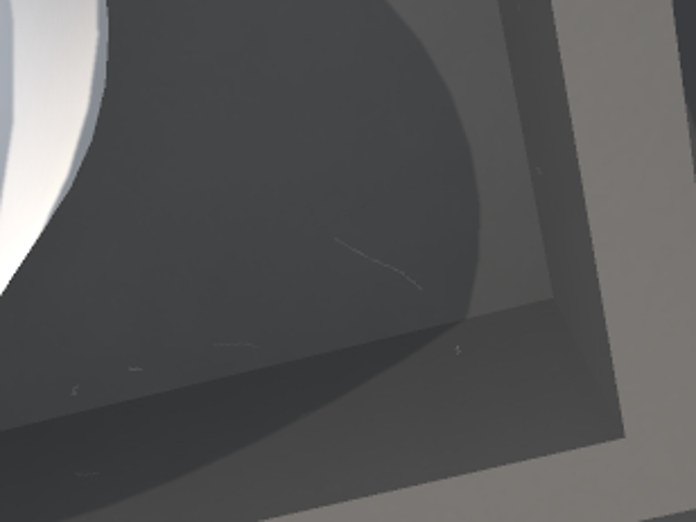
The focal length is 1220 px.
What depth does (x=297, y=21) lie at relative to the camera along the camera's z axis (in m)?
0.099

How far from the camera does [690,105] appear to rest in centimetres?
10.5

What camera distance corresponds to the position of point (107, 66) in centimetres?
10.0

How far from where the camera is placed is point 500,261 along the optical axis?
10.6 cm
